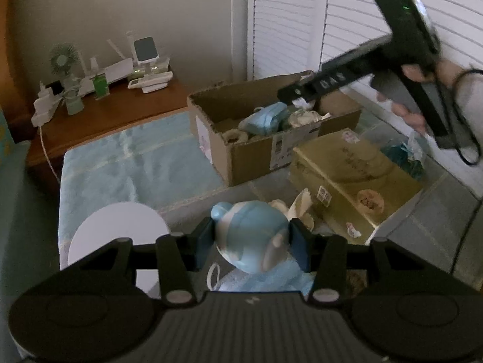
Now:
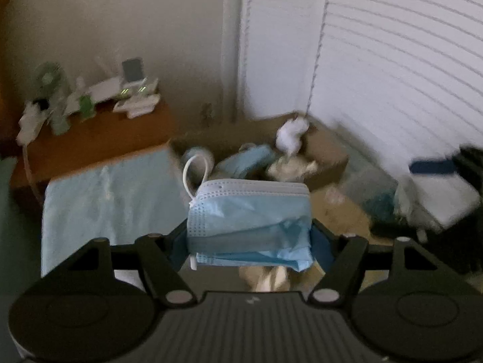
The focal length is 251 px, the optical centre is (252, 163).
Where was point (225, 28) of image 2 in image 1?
[232, 9]
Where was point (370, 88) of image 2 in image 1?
hidden
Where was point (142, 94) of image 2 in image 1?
[155, 72]
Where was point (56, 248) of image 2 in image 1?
[74, 207]
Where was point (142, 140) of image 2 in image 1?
[158, 112]
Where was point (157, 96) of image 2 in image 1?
[170, 73]
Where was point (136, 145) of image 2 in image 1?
[152, 116]
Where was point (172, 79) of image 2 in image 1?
[183, 59]
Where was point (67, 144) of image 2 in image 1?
[82, 121]
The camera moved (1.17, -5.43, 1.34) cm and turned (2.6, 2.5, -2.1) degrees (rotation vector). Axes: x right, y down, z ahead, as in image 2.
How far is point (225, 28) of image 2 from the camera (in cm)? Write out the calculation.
Match in image 1: (232, 9)
Lens distortion: too large to triangulate
Depth by eye ≈ 85.5 cm
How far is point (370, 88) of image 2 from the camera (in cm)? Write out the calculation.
Match in image 1: hidden, so can't triangulate
Depth by eye ≈ 41.9 cm
